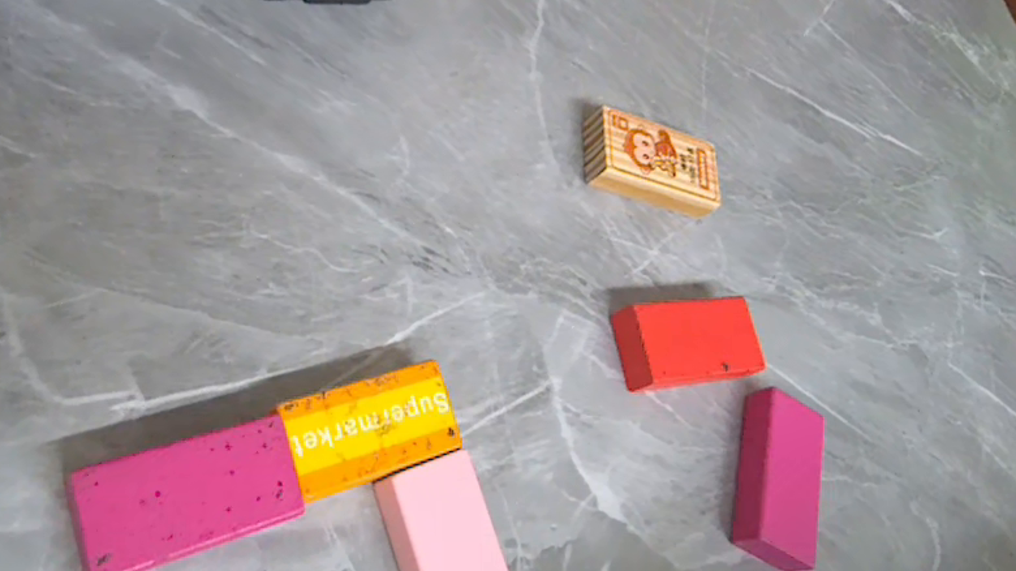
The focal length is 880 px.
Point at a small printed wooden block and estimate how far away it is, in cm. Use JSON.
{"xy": [651, 159], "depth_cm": 36.4}
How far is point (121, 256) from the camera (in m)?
0.27
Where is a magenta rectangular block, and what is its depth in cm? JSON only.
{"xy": [186, 502], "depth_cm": 23.8}
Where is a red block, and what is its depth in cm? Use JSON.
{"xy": [688, 342], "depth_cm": 33.8}
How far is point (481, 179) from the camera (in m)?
0.34
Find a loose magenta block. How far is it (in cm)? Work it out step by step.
Position in the image: (779, 479)
Endpoints: (771, 565), (784, 392)
Span in the image = √((784 − 771)² + (565 − 392)²) = 173 px
Physical span ≈ 6.3 cm
Distance from the camera = focal length × physical span / span in the image = 880 × 6.3 / 173 = 32.0 cm
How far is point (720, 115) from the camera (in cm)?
41.7
